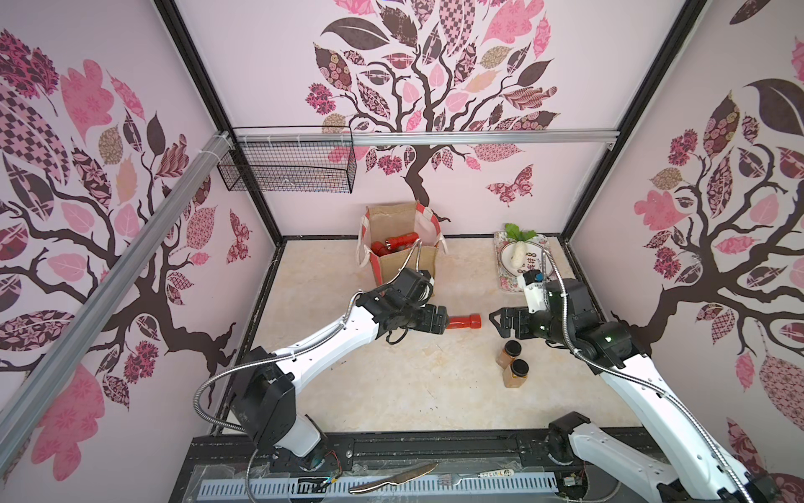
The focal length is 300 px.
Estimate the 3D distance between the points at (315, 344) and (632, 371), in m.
0.49
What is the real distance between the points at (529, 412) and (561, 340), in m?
0.36
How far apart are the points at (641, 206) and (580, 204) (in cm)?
27.1
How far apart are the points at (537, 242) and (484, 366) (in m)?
0.58
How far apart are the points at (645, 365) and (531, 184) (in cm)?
80.7
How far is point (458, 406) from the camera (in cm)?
83.3
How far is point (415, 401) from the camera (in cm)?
84.0
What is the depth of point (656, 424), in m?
0.43
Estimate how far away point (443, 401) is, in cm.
84.0
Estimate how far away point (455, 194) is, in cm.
115.8
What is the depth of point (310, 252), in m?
1.18
